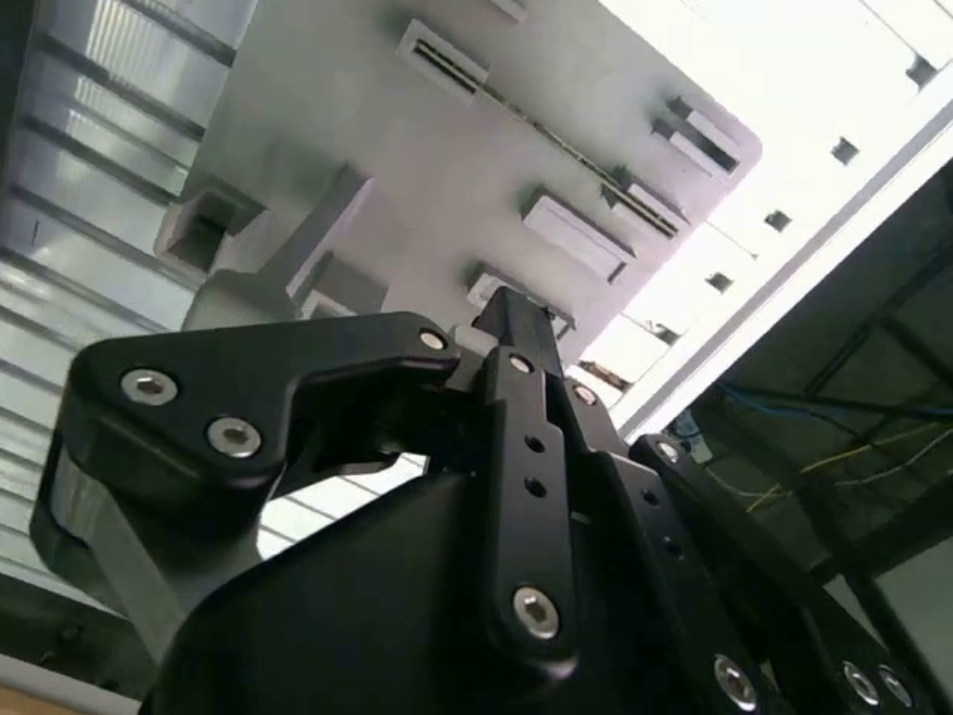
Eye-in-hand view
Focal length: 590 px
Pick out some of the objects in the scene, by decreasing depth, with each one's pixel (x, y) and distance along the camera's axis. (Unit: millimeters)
thin metal rod: [923, 414], 1240 mm
thin metal rod: [36, 329], 340 mm
thin metal rod: [42, 273], 320 mm
thin metal rod: [55, 213], 301 mm
thin metal rod: [145, 188], 293 mm
gray plastic part: [335, 280], 285 mm
thin metal rod: [90, 113], 275 mm
thin metal rod: [48, 45], 259 mm
gray plastic part: [417, 32], 225 mm

